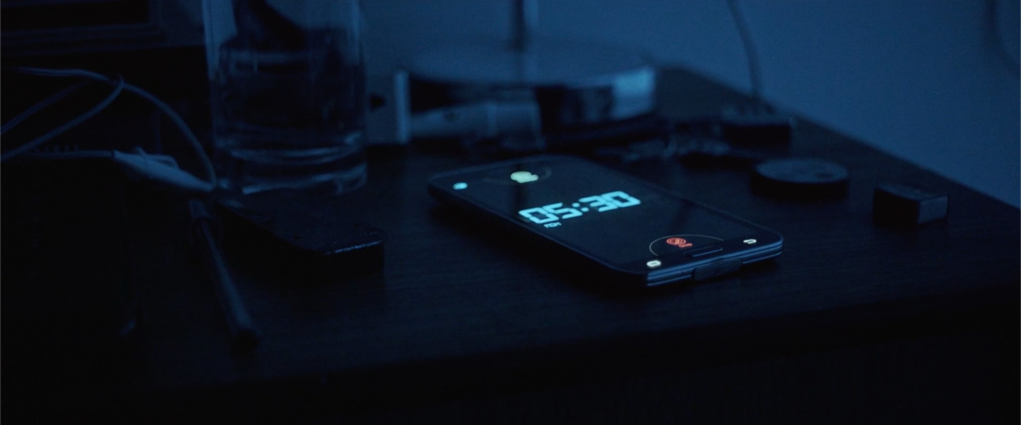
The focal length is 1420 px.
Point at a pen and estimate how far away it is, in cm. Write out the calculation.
Position in the image: (223, 281)
Opposite edges: (192, 199), (249, 350)
Apparent size = sqrt((249 - 192)**2 + (350 - 199)**2) = 161 px
Actual size ~ 5.9 cm
Distance from the camera = focal length * actual size / apparent size = 1420 * 5.9 / 161 = 52.0 cm
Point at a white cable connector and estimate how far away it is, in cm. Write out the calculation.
Position in the image: (161, 171)
Opposite edges: (113, 154), (214, 189)
Apparent size = sqrt((214 - 113)**2 + (189 - 154)**2) = 107 px
Actual size ~ 4.6 cm
Distance from the camera = focal length * actual size / apparent size = 1420 * 4.6 / 107 = 61.0 cm
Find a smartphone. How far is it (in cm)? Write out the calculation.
Position in the image: (607, 220)
Opposite edges: (432, 177), (778, 253)
Apparent size = sqrt((778 - 432)**2 + (253 - 177)**2) = 354 px
Actual size ~ 14.6 cm
Distance from the camera = focal length * actual size / apparent size = 1420 * 14.6 / 354 = 58.6 cm
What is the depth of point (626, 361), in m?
0.499
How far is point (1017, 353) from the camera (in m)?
0.561
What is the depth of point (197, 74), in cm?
68.7
